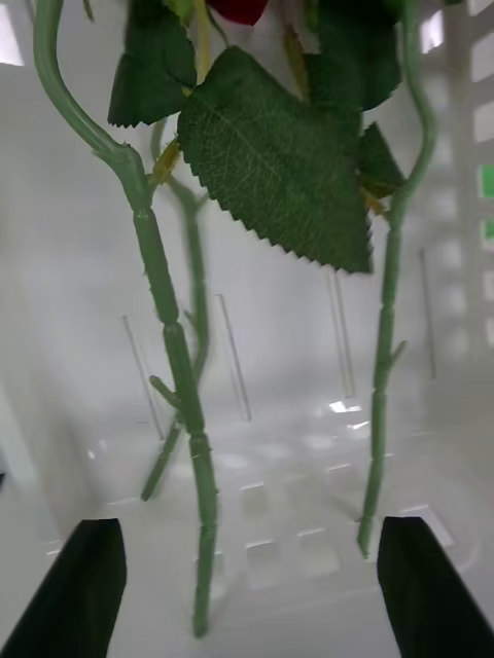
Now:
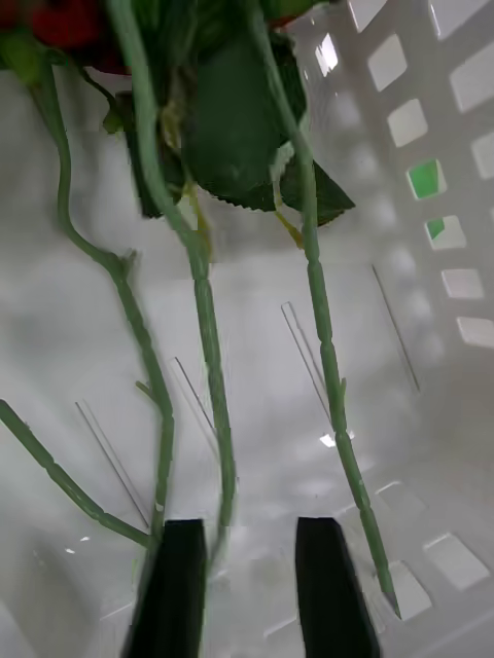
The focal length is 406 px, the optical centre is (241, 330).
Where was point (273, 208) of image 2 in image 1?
moved
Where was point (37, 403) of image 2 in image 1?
[91, 309]
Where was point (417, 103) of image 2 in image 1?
out of view
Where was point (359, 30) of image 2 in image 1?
[473, 14]
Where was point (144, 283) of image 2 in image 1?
[208, 221]
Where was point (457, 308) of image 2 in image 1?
[491, 310]
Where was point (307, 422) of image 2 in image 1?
[324, 381]
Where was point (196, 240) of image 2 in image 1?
moved
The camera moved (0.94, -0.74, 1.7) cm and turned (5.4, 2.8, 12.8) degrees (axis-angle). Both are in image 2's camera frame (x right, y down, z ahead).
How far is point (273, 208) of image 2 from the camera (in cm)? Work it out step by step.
Match in image 1: it moved, so can't triangulate
Estimated depth ≈ 19.5 cm
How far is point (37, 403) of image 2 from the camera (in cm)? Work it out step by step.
Match in image 1: (91, 309)
Lens distortion: small
With the camera's turn undone = (91, 309) rotated by (-5.4, -2.8, -12.8) degrees = (71, 384)
Parallax in x = 71 − 37 = 34 px
Pixels from centre = 71 − 241 = -170 px
Depth = (focal length × move right − pixels from centre × move ahead) ÷ parallax = (406 × 0.94 − (-170) × 1.7) ÷ 34 = (381.64 − (-289)) ÷ 34 = 670.64 ÷ 34 = 19.7 cm
